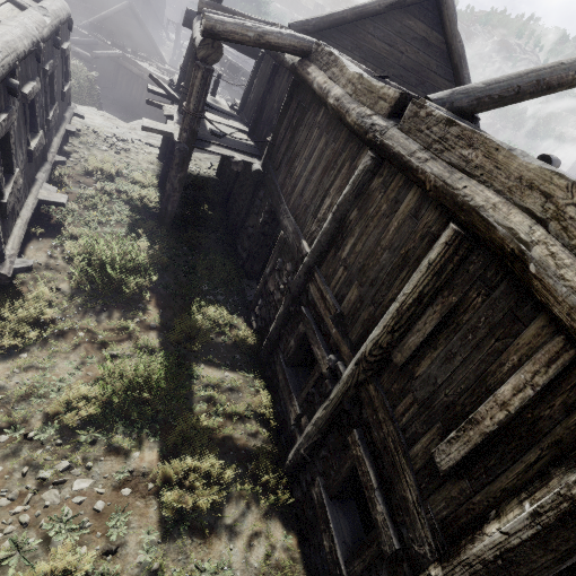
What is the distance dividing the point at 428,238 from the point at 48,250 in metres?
7.70

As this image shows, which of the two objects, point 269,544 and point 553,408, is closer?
point 553,408

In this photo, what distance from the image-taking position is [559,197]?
2935 mm

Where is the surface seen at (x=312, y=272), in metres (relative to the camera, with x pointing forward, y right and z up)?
(6.42, 0.45, 0.26)

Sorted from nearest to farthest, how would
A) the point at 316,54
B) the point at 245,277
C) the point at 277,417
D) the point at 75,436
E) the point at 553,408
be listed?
the point at 553,408 → the point at 75,436 → the point at 277,417 → the point at 316,54 → the point at 245,277

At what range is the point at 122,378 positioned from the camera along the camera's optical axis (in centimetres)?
635

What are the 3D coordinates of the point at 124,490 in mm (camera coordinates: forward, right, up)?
(5013, -2233, -2806)

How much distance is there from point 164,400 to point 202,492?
5.52 ft

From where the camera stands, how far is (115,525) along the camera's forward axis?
4.64 metres

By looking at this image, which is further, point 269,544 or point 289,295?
point 289,295

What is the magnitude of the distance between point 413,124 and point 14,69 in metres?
6.96

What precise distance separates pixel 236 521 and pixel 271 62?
12142 mm

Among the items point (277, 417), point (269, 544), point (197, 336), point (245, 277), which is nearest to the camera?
point (269, 544)

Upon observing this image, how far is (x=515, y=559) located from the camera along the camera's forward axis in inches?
99.2

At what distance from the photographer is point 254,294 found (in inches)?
352

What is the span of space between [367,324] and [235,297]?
4.95 metres

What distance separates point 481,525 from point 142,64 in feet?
114

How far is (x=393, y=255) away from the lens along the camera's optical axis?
184 inches

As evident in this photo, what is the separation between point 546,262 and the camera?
111 inches

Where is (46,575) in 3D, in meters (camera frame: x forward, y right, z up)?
(4.03, -2.65, -3.18)

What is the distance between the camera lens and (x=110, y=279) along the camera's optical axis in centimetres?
805

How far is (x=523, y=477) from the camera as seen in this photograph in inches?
106

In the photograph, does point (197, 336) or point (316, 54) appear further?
point (316, 54)
